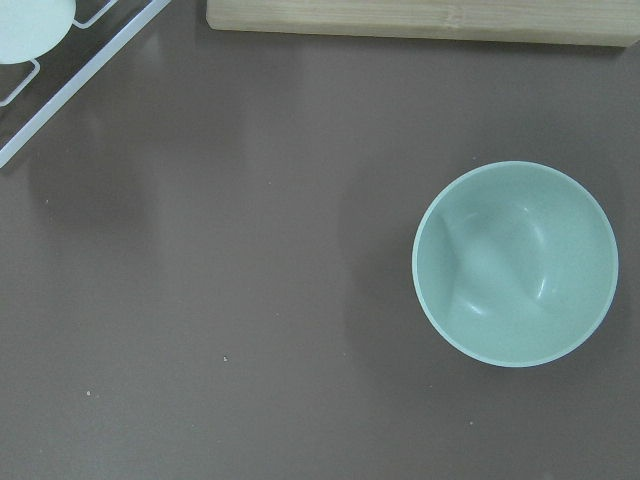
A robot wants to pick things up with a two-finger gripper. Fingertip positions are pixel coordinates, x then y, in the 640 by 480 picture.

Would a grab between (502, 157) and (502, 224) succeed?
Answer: Yes

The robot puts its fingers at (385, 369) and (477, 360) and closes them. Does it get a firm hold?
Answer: No

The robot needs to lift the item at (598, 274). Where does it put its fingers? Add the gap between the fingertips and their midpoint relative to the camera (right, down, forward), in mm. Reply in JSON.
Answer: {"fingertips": [[501, 227], [506, 154]], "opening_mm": 54, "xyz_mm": [133, -37, 337]}

